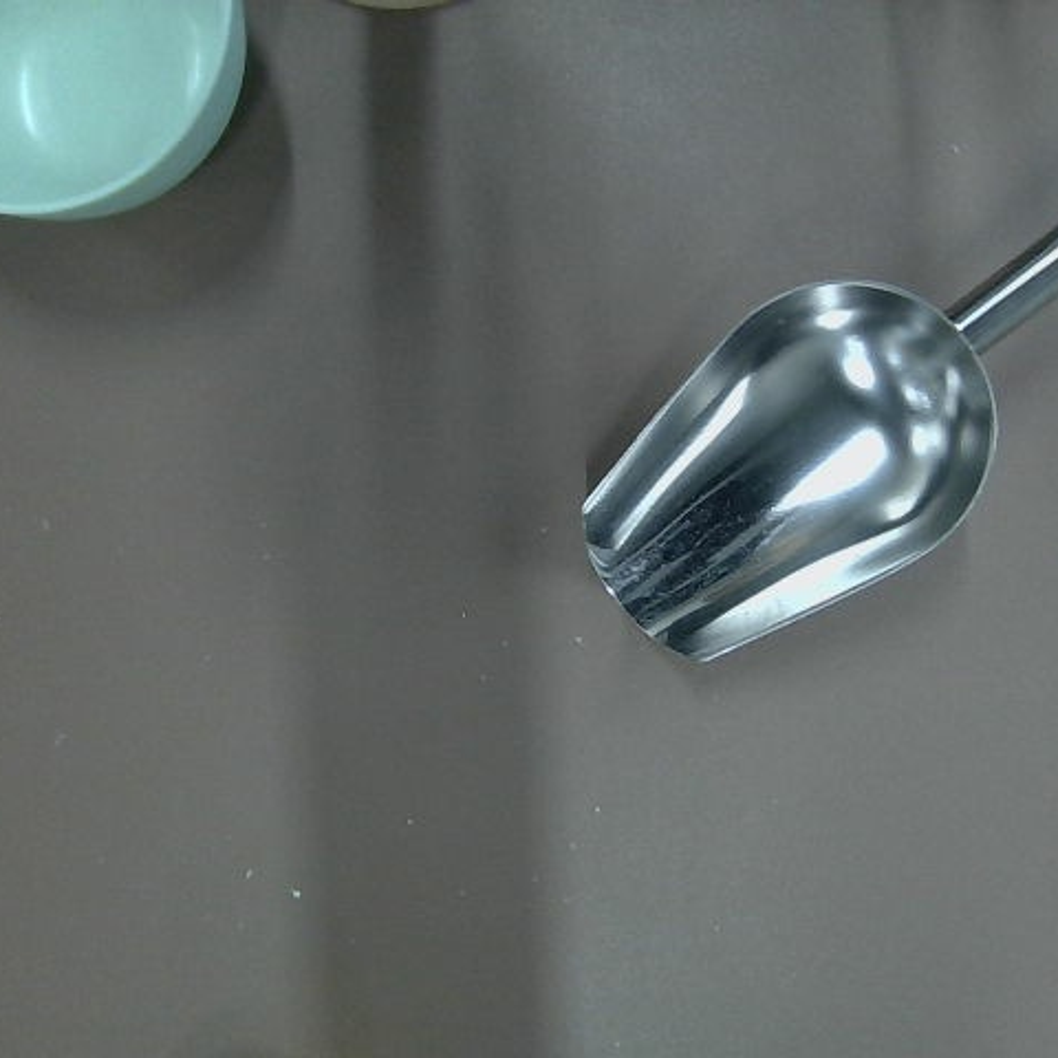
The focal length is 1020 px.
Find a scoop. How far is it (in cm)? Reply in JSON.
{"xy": [796, 472], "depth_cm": 35.1}
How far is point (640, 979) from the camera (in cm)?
37.7
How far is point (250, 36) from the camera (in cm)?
38.4
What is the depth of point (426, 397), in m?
0.381
